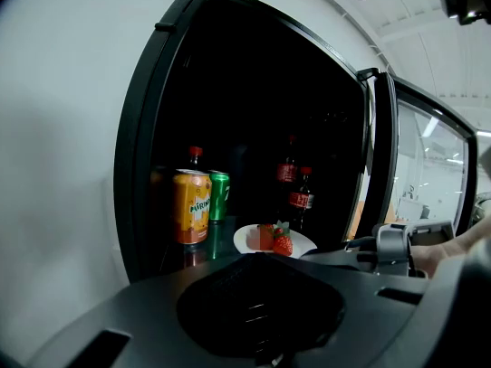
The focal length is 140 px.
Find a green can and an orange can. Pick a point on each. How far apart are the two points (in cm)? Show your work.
Green can: at (219, 196), depth ≈ 29.6 cm
Orange can: at (193, 207), depth ≈ 18.5 cm
Difference in the image plane ≈ 1.4 cm
Depth difference = 29.6 - 18.5 = 11.1 cm
Straight-line distance = sqrt(difference in the image plane^2 + depth difference^2) = sqrt(1.4^2 + 11.1^2) = 11.2 cm
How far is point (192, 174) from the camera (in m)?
0.186
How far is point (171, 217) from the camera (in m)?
0.181
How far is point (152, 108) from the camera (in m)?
0.088
